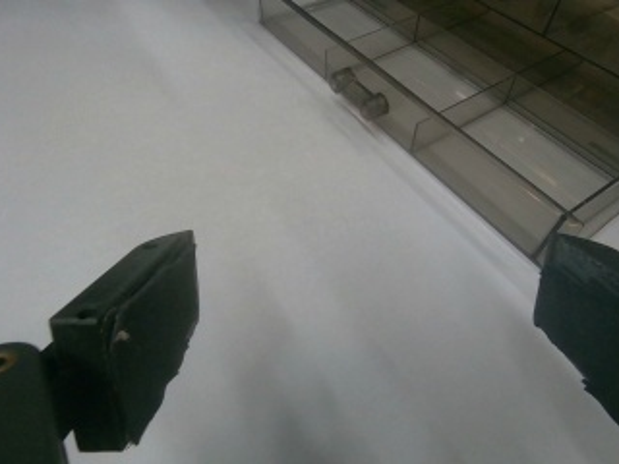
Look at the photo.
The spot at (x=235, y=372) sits 5.4 in from the camera.
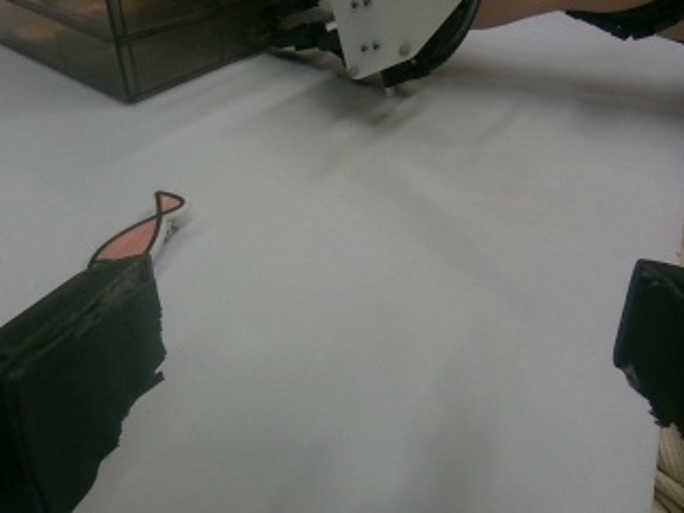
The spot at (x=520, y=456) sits 5.8 in from the camera.
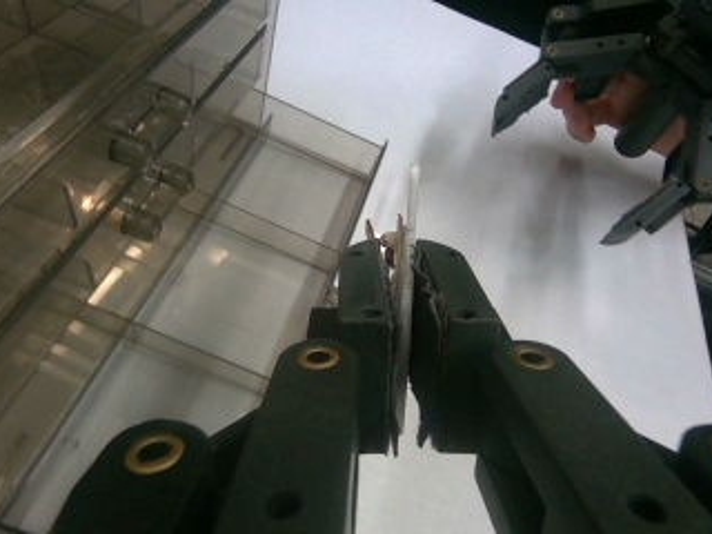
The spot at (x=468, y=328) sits 3.0 in from the camera.
